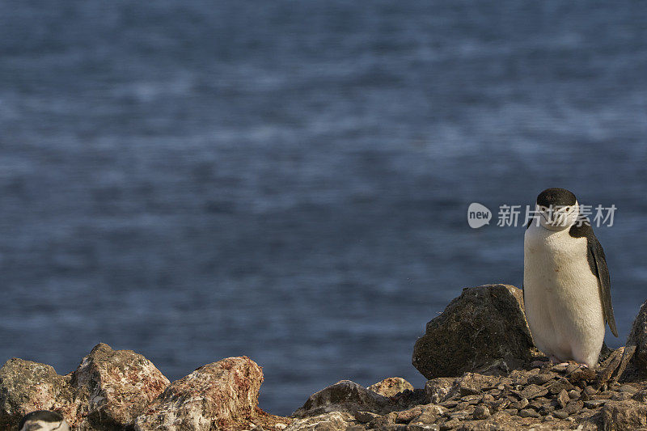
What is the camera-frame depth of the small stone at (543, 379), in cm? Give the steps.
Opposite edges: (527, 379), (556, 376)
Actual size across the line of sight ≈ 18.5 cm
Size in pixels = √((556 − 527)² + (379 − 376)²) = 29 px
Focal length ≈ 1940 px
Depth = focal length × actual size ÷ size in pixels = 1940 × 18.5 ÷ 29 = 1237.6 cm
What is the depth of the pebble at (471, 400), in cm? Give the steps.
Opposite edges: (460, 400), (482, 399)
Actual size across the line of sight ≈ 13.6 cm
Size in pixels = √((482 − 460)² + (400 − 399)²) = 22 px
Depth = focal length × actual size ÷ size in pixels = 1940 × 13.6 ÷ 22 = 1199.3 cm
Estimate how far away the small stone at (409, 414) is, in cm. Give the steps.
Opposite edges: (395, 419), (422, 411)
Actual size across the line of sight ≈ 16.6 cm
Size in pixels = √((422 − 395)² + (419 − 411)²) = 28 px
Depth = focal length × actual size ÷ size in pixels = 1940 × 16.6 ÷ 28 = 1150.1 cm
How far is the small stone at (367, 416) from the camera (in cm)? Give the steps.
Opposite edges: (355, 416), (380, 416)
Actual size across the line of sight ≈ 16.0 cm
Size in pixels = 380 − 355 = 25 px
Depth = focal length × actual size ÷ size in pixels = 1940 × 16.0 ÷ 25 = 1241.6 cm
